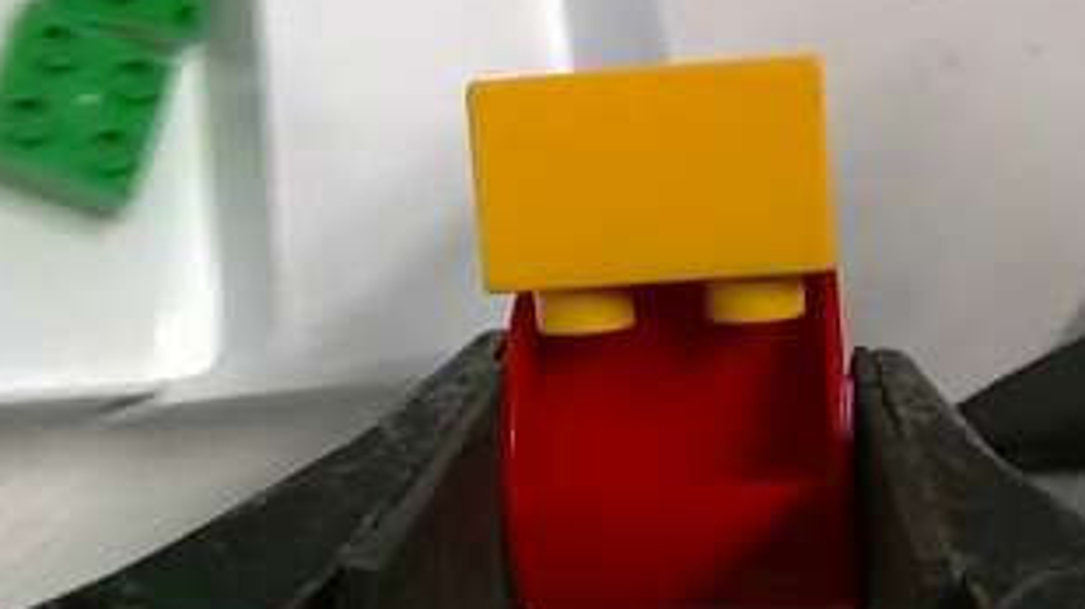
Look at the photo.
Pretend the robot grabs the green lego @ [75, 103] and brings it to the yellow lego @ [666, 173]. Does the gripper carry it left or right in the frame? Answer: right
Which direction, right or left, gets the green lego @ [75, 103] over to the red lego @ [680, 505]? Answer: right
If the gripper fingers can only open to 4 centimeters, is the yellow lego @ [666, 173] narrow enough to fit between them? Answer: yes
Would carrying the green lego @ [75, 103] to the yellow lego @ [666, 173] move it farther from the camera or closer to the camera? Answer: closer
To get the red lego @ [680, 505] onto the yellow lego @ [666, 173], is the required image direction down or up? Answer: up
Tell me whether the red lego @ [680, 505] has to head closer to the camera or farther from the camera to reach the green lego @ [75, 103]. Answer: farther
